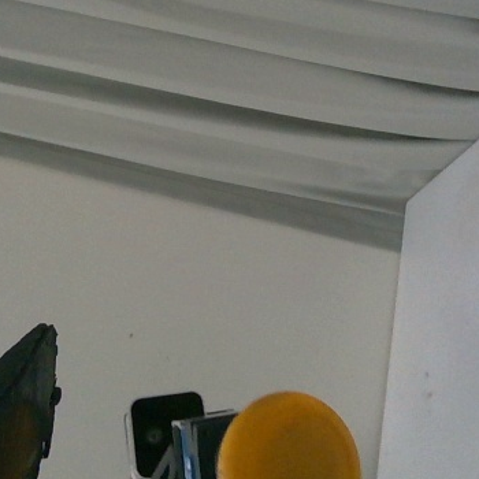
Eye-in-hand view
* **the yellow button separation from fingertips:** 1.9 inches
